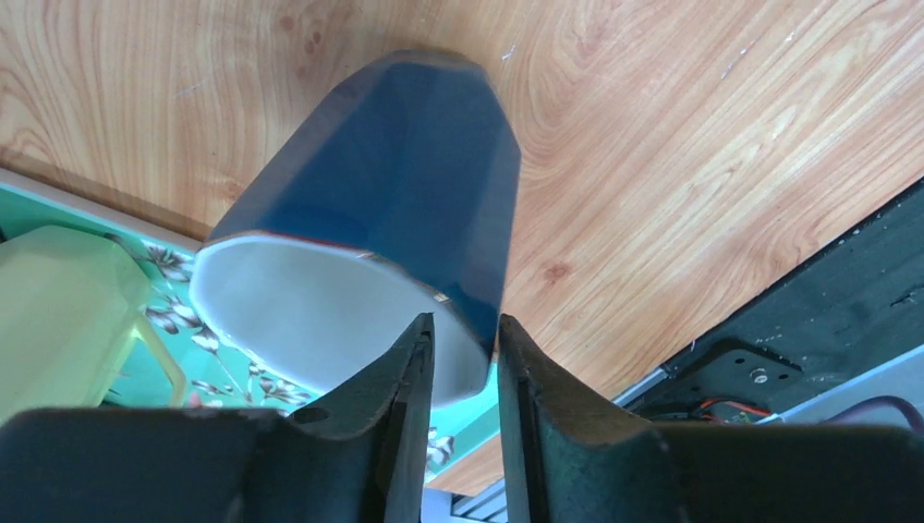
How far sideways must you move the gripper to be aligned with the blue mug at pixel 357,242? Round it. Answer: 3 cm left
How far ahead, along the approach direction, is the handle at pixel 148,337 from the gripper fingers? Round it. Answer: 4 cm
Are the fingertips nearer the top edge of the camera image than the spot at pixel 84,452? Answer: yes
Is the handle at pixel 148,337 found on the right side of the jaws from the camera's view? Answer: no
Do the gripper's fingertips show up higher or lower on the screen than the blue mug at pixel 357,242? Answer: lower
